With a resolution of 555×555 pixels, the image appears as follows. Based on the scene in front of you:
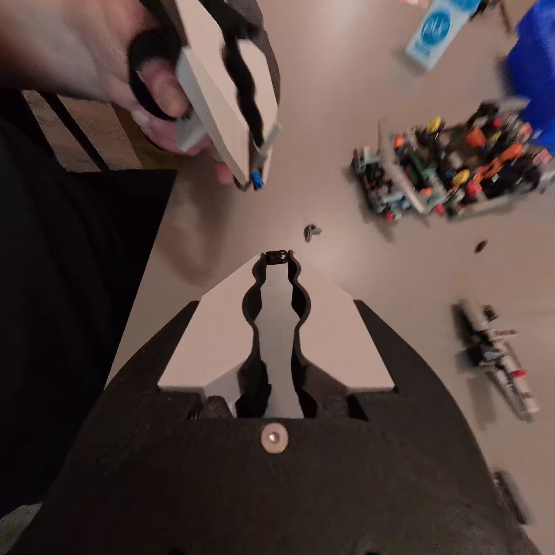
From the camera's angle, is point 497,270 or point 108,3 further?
point 497,270

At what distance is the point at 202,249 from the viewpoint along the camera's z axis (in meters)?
0.205

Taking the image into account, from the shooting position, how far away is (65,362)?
6.03 inches

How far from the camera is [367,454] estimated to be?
4.7cm

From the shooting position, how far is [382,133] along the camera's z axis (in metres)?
0.232

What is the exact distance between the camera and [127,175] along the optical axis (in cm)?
35.2

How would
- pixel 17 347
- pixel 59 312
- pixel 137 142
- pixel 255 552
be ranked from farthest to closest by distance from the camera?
1. pixel 137 142
2. pixel 59 312
3. pixel 17 347
4. pixel 255 552

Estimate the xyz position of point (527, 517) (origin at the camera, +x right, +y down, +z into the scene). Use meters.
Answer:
(0.187, 0.179, 0.174)

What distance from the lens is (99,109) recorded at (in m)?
1.175

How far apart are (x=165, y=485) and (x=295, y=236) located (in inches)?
7.94

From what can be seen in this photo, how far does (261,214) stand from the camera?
0.225 metres

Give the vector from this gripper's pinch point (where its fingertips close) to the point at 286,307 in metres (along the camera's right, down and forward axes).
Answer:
(0.008, 0.041, 0.051)

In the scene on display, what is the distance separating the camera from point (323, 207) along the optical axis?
24.0 cm

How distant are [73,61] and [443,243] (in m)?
0.374

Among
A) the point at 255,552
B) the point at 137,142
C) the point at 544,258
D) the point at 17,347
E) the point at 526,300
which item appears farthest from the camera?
the point at 137,142

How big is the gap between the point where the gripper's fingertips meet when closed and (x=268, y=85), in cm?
11.1

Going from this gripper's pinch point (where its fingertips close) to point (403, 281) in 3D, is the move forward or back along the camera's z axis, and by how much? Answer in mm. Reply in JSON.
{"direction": "forward", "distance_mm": 78}

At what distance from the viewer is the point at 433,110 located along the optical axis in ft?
1.027

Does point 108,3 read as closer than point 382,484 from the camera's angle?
No

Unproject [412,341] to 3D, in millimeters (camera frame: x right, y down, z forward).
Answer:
(124, 59, 214)

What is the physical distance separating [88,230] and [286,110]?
239 mm

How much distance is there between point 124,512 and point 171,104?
172 mm

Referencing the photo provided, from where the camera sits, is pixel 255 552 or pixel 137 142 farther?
pixel 137 142

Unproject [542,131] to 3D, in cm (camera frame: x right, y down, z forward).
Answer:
(35.1, -19.3, 30.8)

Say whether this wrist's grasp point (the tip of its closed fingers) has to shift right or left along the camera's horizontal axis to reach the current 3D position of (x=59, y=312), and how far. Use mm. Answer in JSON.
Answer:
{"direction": "left", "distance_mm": 144}

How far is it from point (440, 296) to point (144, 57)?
295mm

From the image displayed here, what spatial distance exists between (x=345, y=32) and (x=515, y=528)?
489 millimetres
